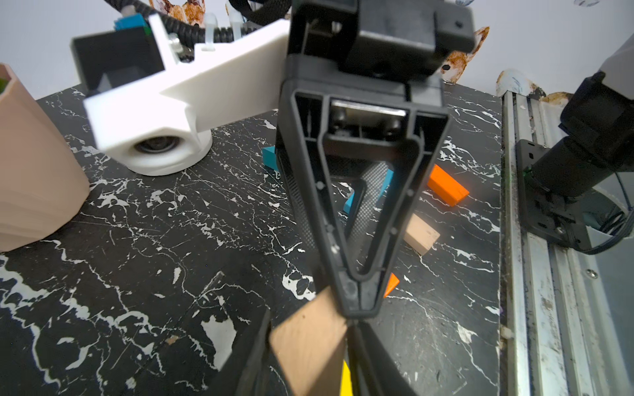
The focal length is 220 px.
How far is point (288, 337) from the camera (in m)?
0.076
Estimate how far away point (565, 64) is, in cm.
43.9
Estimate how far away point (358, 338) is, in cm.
7.7
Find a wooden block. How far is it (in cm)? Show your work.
Pixel: (307, 340)
Edge pixels: (280, 365), (345, 334)
Size in the image = √((345 − 280)² + (365 − 334)²) = 72 px
Real size ≈ 2.4 cm
Distance = focal length × real size ÷ size in the image = 220 × 2.4 ÷ 72 = 7.3 cm
